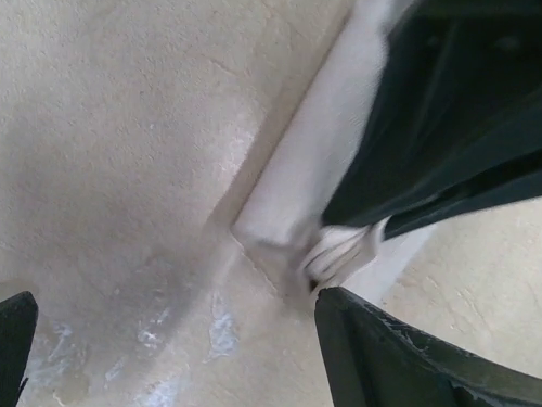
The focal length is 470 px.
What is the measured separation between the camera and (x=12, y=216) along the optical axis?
146mm

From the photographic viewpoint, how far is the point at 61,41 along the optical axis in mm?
142

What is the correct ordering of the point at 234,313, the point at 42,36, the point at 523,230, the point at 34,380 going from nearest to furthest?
the point at 42,36 < the point at 34,380 < the point at 234,313 < the point at 523,230

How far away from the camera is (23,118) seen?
5.56 inches

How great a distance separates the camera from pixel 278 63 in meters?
0.176

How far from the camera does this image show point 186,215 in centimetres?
17.3

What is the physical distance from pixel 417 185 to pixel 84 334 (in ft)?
0.418

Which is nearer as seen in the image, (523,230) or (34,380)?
(34,380)

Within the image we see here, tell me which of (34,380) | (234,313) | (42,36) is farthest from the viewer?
(234,313)

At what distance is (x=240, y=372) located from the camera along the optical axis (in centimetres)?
19.9

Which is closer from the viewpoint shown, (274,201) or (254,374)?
(274,201)

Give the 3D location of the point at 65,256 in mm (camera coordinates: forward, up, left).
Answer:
(156, -19, 73)

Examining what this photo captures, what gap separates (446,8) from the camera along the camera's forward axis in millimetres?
153

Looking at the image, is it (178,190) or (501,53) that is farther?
(178,190)

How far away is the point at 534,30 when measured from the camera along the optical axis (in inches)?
5.04

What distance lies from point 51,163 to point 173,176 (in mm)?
43

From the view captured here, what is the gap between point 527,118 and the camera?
0.121 meters

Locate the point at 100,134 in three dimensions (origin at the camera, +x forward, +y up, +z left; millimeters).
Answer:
(153, 24, 58)

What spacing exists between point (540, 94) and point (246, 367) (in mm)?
146

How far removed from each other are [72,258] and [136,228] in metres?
0.025

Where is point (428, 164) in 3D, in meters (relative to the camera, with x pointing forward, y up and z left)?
(0.149, 0.012, -0.047)

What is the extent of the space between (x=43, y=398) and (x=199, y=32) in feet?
0.480

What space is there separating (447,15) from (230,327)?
0.443ft
